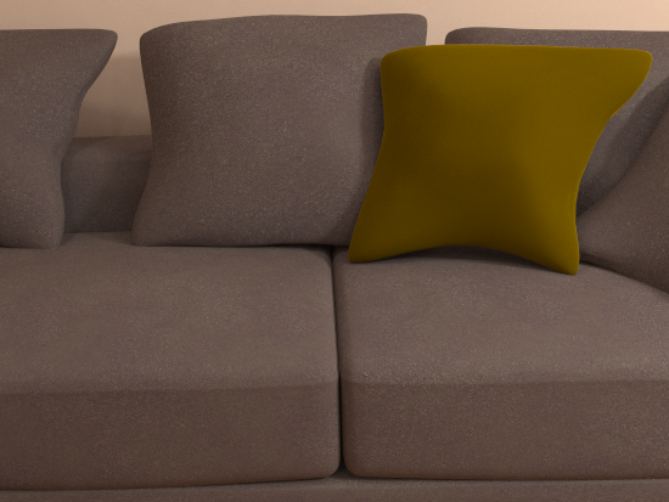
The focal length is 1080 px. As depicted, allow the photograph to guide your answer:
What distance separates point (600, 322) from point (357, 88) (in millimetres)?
899

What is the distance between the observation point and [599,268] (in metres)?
2.43

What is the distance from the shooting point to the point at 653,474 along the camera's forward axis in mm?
2116

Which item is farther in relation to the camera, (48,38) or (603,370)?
(48,38)

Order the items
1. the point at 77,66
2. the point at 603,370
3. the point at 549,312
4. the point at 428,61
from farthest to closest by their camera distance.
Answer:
the point at 77,66, the point at 428,61, the point at 549,312, the point at 603,370

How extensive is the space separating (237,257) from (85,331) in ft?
1.84

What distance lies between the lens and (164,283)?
2.40 metres

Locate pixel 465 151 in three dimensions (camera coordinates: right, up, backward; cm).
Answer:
(29, 23, -245)

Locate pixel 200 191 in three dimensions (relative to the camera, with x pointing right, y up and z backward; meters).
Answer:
(-0.34, 0.15, -2.69)

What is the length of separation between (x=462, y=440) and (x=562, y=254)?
0.53 metres

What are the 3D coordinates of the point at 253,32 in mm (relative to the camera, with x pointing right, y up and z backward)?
(-210, 571, -2776)

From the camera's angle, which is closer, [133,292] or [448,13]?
[133,292]

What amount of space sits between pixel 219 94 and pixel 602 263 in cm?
101

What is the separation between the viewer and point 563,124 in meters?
2.43

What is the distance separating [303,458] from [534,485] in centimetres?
44

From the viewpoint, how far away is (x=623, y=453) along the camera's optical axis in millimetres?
2095

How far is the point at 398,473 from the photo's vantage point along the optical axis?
2.11 metres

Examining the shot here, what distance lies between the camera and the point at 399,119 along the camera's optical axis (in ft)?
8.47

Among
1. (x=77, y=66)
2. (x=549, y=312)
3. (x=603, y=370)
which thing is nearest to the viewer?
(x=603, y=370)

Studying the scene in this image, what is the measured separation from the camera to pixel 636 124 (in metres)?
2.62

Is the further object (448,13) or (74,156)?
(448,13)

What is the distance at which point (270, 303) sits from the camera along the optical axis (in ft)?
7.59

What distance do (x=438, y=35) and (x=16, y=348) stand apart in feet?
5.70
